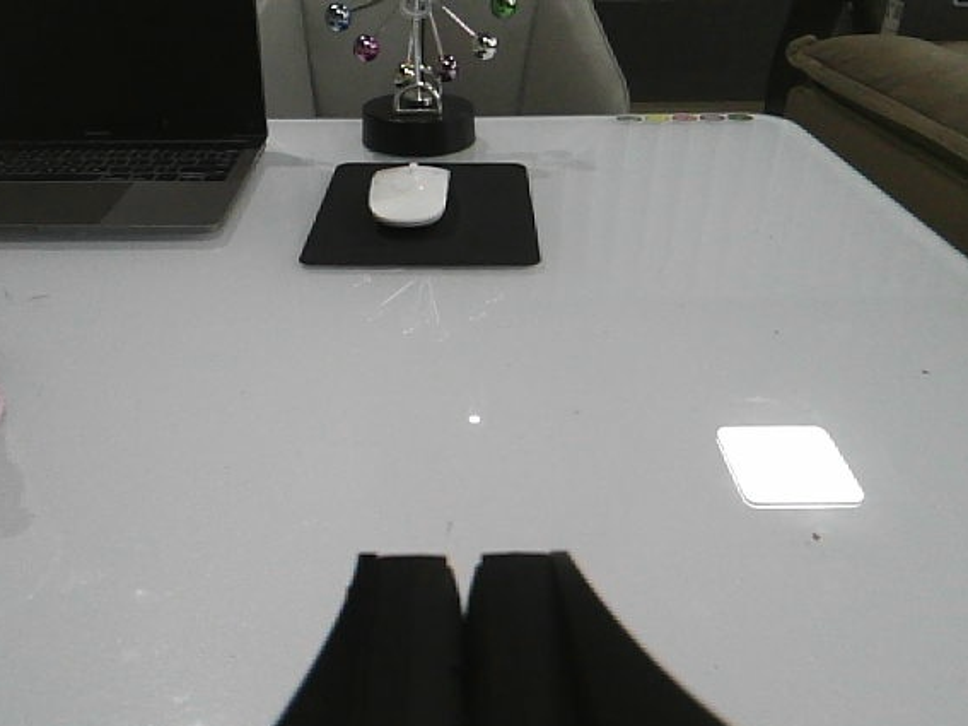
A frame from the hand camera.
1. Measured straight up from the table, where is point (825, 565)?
0.0 inches.
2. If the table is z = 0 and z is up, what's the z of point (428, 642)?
6.6 inches.
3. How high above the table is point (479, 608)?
6.4 inches.
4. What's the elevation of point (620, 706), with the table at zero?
6.8 inches.
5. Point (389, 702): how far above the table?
6.7 inches.
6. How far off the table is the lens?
9.6 inches.
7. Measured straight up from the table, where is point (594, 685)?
6.7 inches.
